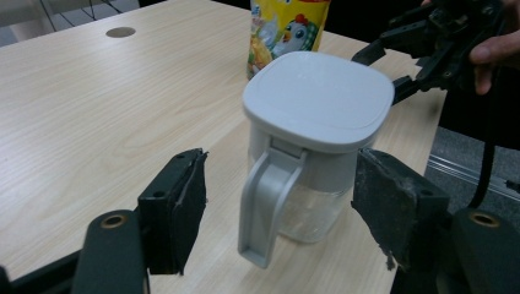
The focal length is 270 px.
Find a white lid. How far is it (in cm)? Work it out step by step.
Location: (318, 97)
Opposite edges: (252, 78), (382, 123)
Size in pixels = √((382 − 252)² + (123 − 78)²) = 138 px
True size ≈ 7.2 cm
Distance = focal length × true size / size in pixels = 270 × 7.2 / 138 = 14.1 cm
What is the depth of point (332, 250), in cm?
20.0
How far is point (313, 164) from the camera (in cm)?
14.0
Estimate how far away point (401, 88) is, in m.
0.267
